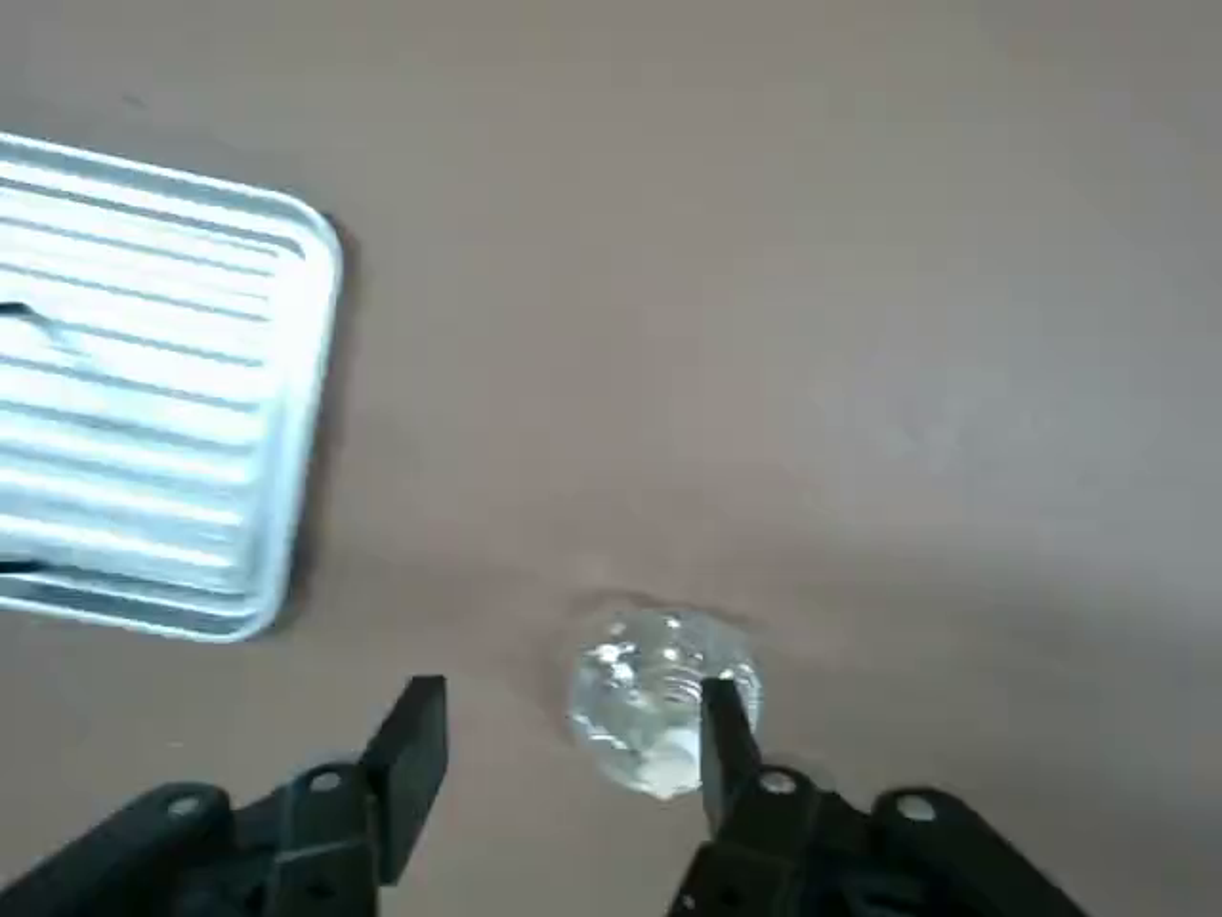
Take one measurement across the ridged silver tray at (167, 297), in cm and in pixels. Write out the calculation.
Actual span ≈ 19.9 cm
Opposite edges: (102, 622), (176, 173)
Span in pixels = √((176 - 102)² + (622 - 173)²) = 455 px
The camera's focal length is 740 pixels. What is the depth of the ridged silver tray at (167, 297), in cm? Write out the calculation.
Depth = focal length × actual span / span in pixels = 740 × 19.9 / 455 = 32.4 cm
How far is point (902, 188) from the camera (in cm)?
33.2
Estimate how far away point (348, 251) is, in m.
0.33
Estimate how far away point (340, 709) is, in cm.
34.3
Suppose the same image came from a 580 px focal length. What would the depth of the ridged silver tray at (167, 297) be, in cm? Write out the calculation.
Depth = focal length × actual span / span in pixels = 580 × 19.9 / 455 = 25.4 cm
